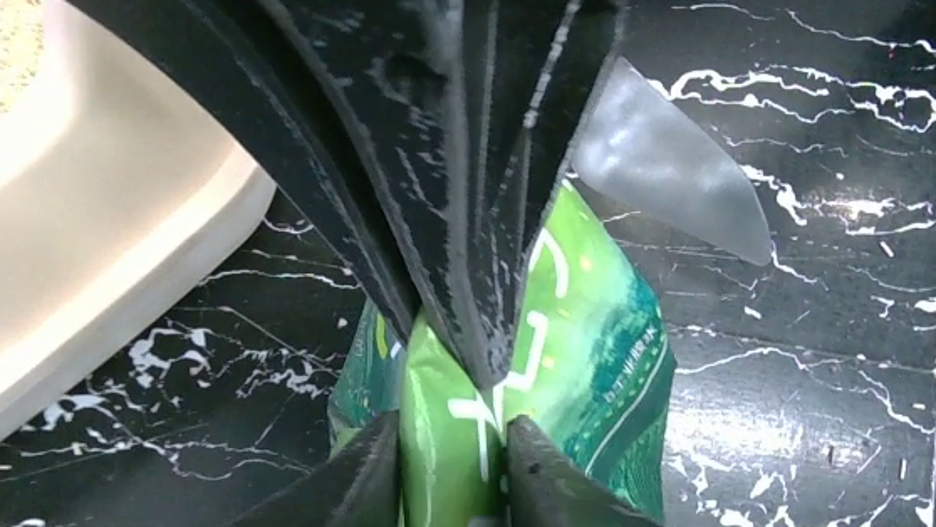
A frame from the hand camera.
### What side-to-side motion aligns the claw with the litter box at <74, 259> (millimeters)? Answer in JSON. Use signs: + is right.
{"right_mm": -145}

